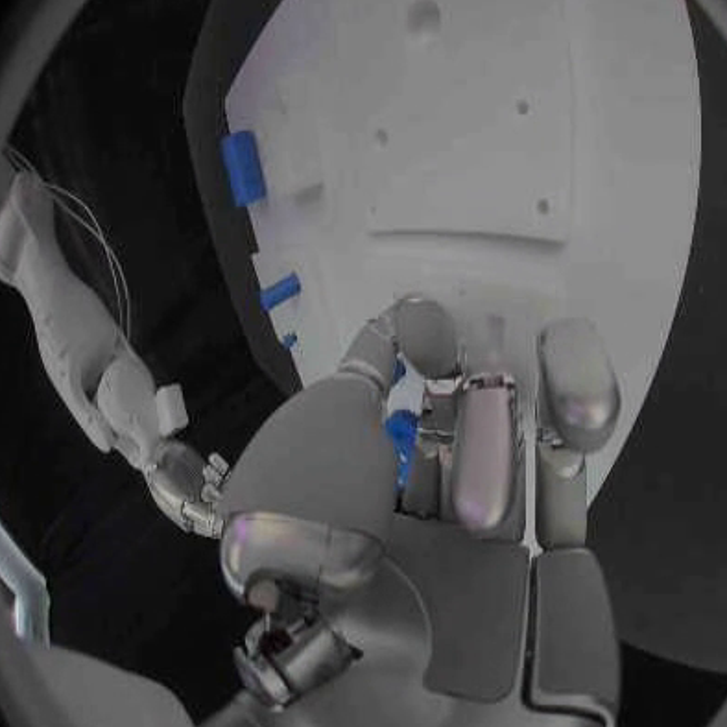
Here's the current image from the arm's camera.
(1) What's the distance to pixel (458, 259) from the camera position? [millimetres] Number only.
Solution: 114
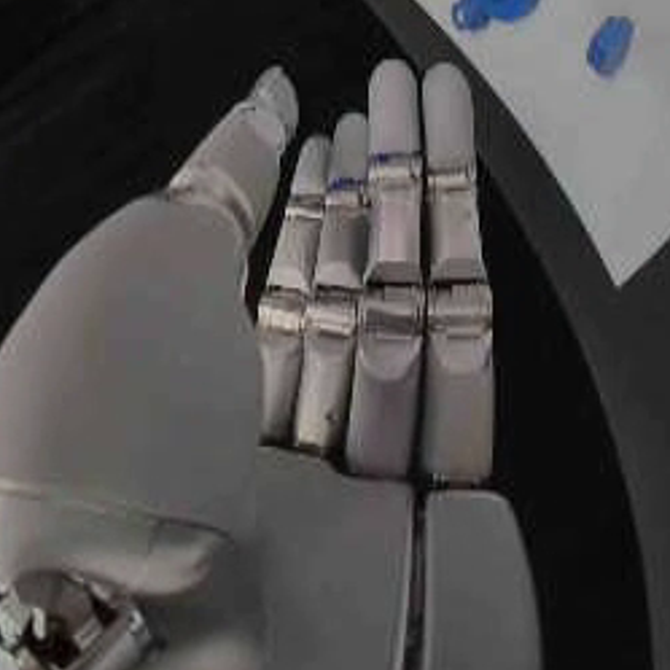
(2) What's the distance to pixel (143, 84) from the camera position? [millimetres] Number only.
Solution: 805
